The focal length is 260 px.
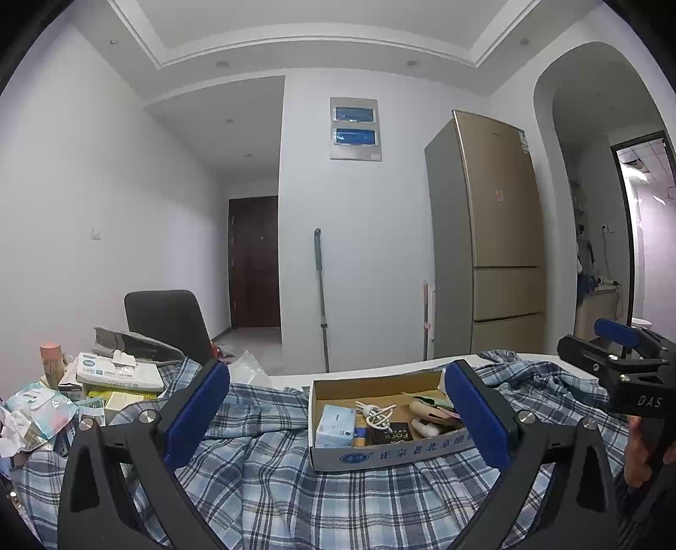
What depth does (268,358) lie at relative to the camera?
2804 mm

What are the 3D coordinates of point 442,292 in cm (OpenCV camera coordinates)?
(62.4, 4.0, 145.5)

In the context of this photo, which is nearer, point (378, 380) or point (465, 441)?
point (465, 441)

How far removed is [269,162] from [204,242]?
4.725 feet

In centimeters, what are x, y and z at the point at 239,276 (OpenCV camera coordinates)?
(-161.6, -14.8, 407.7)

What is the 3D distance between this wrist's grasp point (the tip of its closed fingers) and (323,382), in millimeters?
314

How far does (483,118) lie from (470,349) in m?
1.23

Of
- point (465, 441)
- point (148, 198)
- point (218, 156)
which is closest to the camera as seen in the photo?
point (465, 441)

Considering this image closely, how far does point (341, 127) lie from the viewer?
1476 mm

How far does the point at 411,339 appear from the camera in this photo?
61.95 inches

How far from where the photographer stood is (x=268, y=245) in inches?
160.22

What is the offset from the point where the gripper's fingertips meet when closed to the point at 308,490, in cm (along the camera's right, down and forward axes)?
(-3.1, 18.2, 8.1)

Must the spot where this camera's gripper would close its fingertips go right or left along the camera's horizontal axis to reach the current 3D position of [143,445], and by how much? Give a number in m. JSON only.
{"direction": "left", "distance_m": 0.056}

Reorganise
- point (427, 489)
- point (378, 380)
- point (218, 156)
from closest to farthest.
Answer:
point (427, 489), point (378, 380), point (218, 156)

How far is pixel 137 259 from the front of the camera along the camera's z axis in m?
1.67

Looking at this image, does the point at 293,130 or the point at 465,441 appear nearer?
the point at 465,441

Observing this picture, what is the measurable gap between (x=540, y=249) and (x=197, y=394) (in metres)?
1.56

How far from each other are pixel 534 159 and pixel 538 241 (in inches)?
28.12

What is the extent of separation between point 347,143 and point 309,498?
5.630ft

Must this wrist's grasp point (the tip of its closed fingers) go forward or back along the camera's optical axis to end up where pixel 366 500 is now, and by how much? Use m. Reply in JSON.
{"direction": "forward", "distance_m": 0.063}

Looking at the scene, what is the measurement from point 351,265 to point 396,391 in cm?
114.6

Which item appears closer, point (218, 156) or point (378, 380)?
point (378, 380)

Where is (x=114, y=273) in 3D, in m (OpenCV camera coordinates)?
(-1.630, -0.087, 1.375)

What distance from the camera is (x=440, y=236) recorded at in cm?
143.9

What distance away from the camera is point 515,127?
1043 millimetres

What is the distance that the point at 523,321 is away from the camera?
1103mm

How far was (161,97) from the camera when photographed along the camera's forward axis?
1.34 metres
